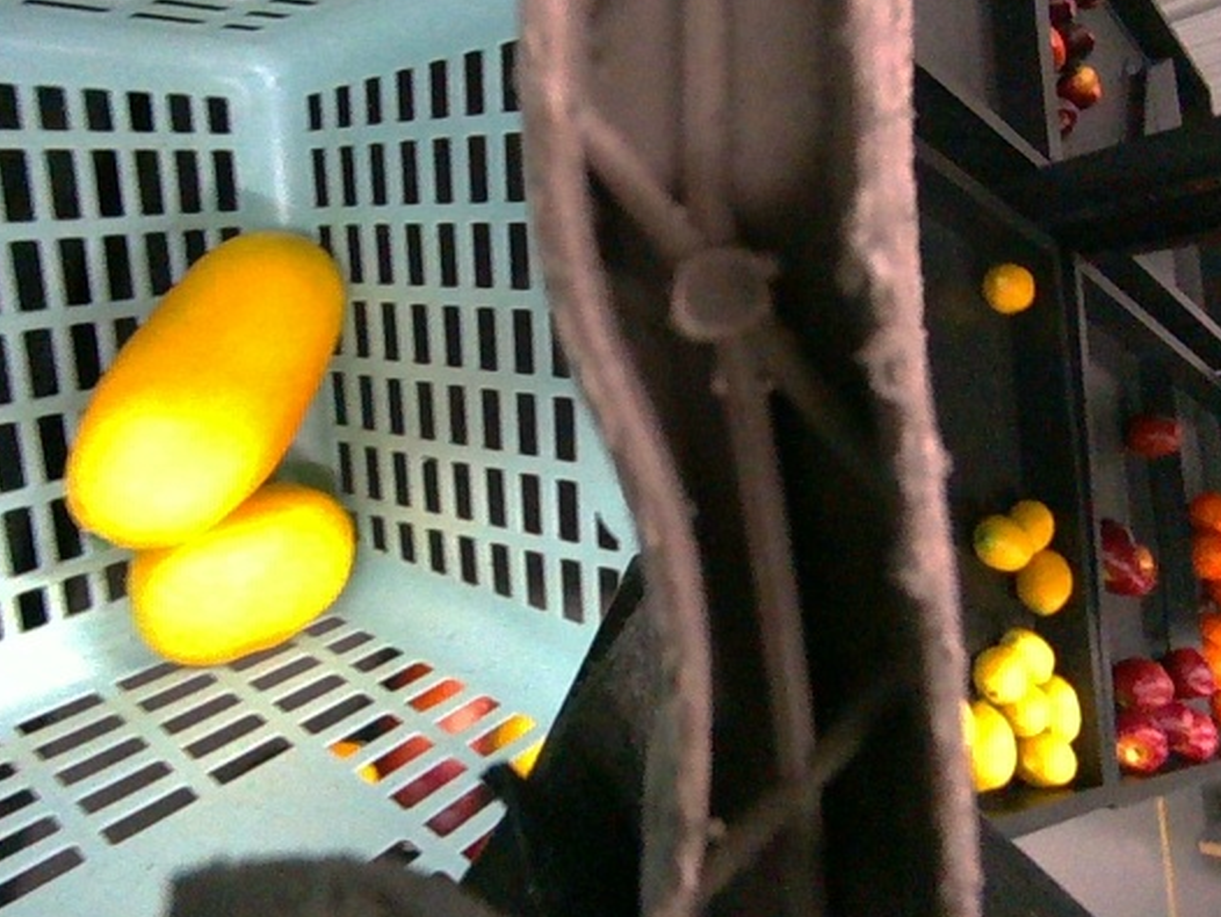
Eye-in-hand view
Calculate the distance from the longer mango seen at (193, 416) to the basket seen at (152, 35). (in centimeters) It comes to 12.6 cm.
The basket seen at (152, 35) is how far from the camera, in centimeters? It's 29.0 cm away.
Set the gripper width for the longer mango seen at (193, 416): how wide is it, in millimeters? About 54 mm.
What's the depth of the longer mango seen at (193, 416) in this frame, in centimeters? I'd estimate 25.8 cm.
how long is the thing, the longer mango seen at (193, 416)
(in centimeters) 10.7 cm.
